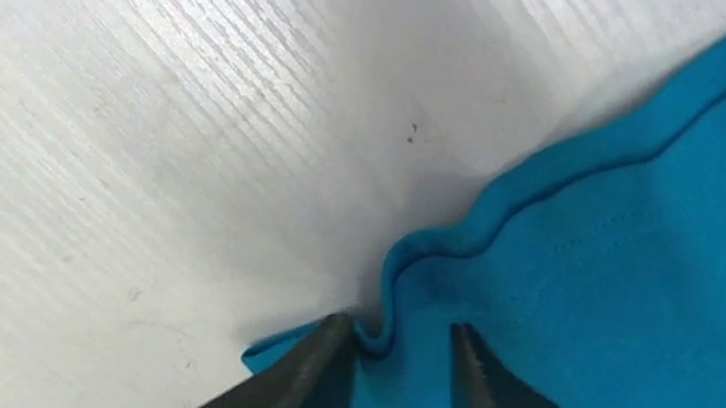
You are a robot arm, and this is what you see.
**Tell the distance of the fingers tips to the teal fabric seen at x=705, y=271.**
Around 78 millimeters

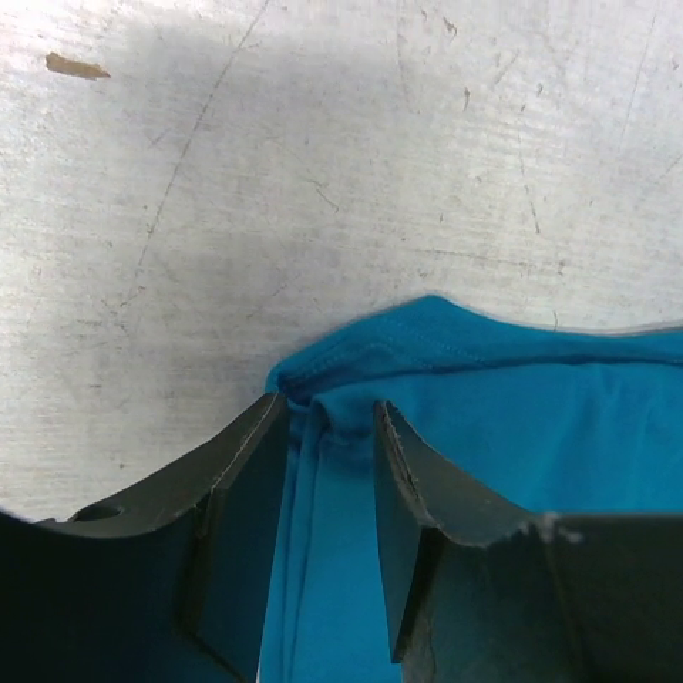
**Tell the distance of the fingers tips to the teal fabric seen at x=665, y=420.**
Around 128 millimeters

